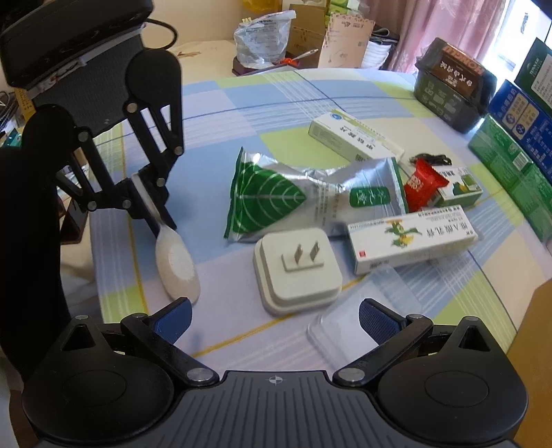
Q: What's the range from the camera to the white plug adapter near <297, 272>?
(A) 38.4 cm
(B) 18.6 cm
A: (B) 18.6 cm
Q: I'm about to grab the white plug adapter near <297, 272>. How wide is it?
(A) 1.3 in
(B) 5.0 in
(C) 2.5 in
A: (C) 2.5 in
